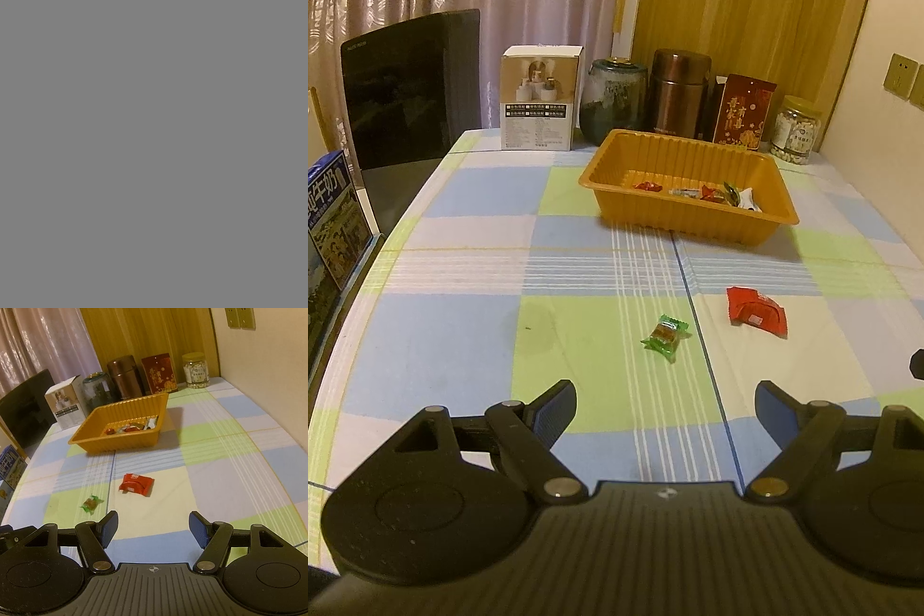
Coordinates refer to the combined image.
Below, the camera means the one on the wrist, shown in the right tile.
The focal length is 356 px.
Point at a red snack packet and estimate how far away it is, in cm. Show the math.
Pixel: (756, 313)
Edge pixels: (753, 326), (762, 294)
Span in the image = sqrt((762 - 753)**2 + (326 - 294)**2) = 33 px
Real span ~ 3.5 cm
Distance = focal length * real span / span in the image = 356 * 3.5 / 33 = 37.8 cm
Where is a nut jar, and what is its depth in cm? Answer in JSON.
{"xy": [796, 131], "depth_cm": 66.6}
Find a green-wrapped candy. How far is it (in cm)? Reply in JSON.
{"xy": [665, 338], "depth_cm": 32.4}
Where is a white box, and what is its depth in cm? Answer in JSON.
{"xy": [538, 98], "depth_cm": 50.7}
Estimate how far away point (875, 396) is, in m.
0.321
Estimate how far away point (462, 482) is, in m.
0.054
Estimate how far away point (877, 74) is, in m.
0.563
